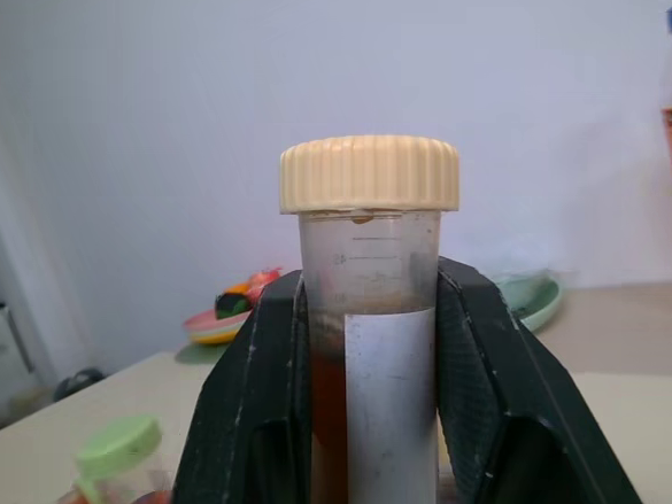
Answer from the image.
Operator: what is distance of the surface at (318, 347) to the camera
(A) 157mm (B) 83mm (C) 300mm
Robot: (B)
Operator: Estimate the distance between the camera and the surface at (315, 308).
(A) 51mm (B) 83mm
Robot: (B)
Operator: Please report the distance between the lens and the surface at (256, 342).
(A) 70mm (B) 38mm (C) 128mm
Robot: (A)
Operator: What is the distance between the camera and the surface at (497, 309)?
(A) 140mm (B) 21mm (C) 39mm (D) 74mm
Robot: (D)
